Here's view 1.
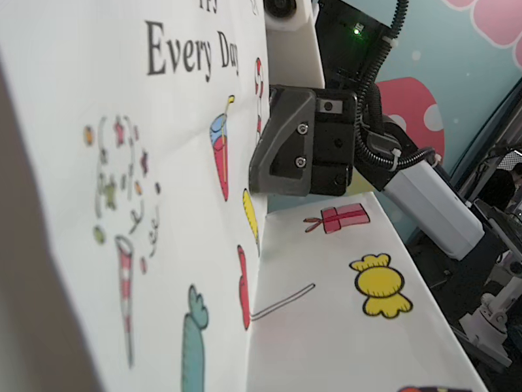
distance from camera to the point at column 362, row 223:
22.5 cm
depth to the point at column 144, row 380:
8.3 cm
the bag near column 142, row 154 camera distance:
9.1 cm
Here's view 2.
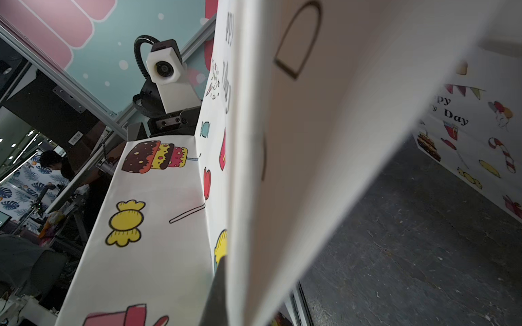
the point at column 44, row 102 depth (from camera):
68.6 cm
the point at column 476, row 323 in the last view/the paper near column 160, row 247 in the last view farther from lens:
the point at column 476, row 323 in the last view
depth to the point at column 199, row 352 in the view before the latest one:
11.1 cm
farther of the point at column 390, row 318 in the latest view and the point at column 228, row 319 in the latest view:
the point at column 390, row 318 in the latest view
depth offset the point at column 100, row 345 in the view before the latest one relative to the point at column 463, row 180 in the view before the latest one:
-67.3 cm
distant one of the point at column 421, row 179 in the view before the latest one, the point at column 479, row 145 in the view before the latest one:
the point at column 479, row 145 in the view before the latest one
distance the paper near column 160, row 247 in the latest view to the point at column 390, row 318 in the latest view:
39.1 cm
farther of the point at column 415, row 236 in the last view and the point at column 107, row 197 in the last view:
the point at column 415, row 236 in the last view
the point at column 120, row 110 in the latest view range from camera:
70.3 cm
